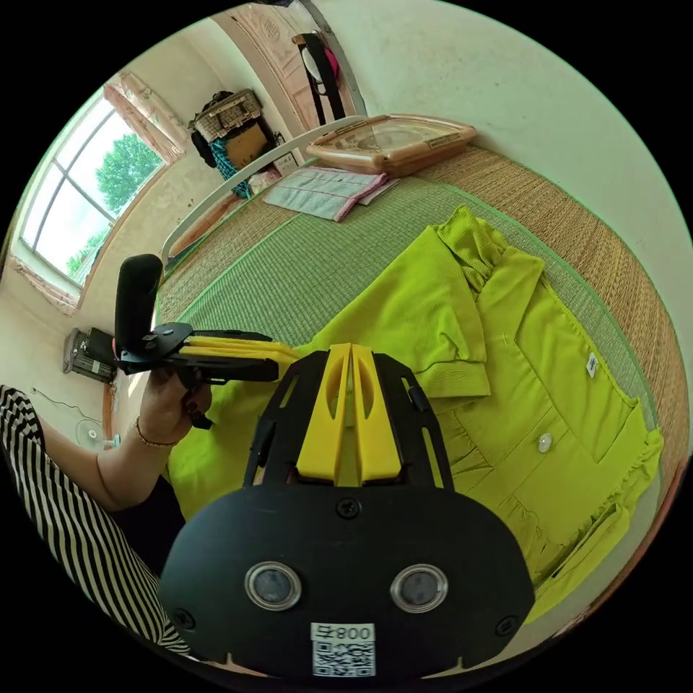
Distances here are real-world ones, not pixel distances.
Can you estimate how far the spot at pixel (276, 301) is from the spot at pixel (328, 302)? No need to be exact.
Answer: approximately 113 mm
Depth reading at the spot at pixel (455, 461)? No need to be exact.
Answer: approximately 199 mm
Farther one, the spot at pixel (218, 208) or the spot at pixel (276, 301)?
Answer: the spot at pixel (218, 208)
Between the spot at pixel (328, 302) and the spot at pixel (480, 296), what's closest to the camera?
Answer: the spot at pixel (480, 296)
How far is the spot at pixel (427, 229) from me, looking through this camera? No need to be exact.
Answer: approximately 275 mm
